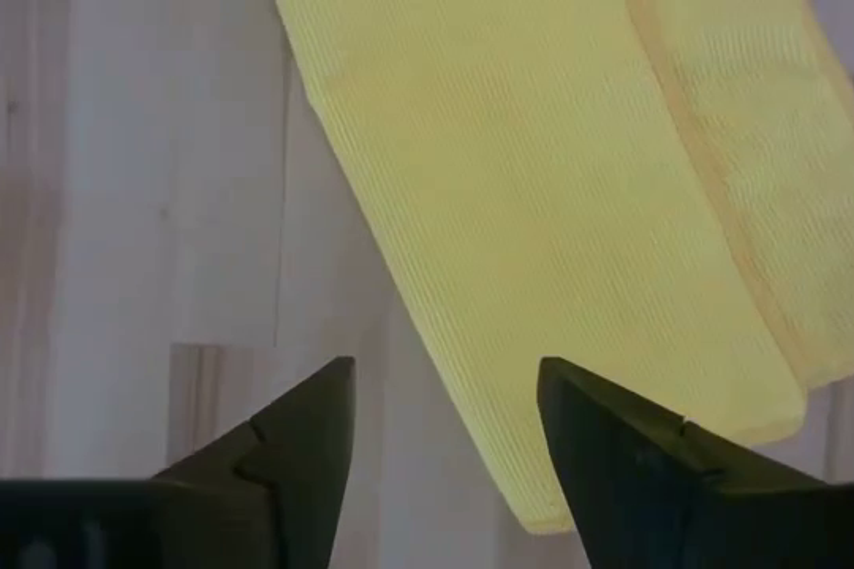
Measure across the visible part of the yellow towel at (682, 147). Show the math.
True size ≈ 17.1 cm
Endpoints: (395, 281), (841, 74)
Apparent size = √((841 − 395)² + (281 − 74)²) = 492 px
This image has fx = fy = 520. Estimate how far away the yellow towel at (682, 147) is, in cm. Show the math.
Depth = focal length × true size / apparent size = 520 × 17.1 / 492 = 18.1 cm
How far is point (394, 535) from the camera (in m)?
0.194
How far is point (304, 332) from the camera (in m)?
0.197
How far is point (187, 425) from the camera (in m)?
0.203
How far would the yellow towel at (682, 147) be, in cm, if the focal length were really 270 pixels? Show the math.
Depth = focal length × true size / apparent size = 270 × 17.1 / 492 = 9.4 cm
